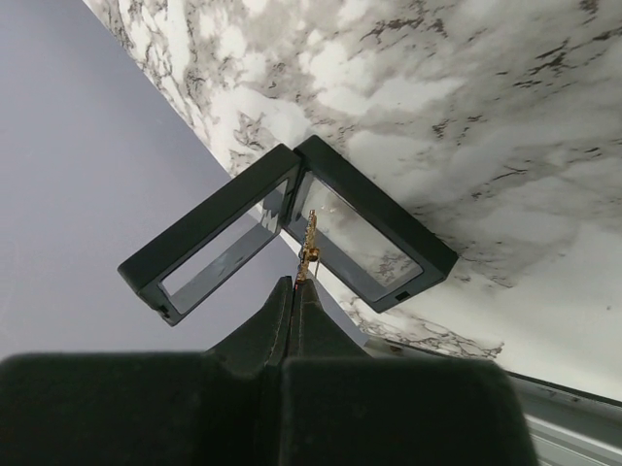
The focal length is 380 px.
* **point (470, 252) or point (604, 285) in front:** point (604, 285)
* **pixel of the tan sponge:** not found
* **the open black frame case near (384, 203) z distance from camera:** 13cm
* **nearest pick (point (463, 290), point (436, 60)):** point (436, 60)
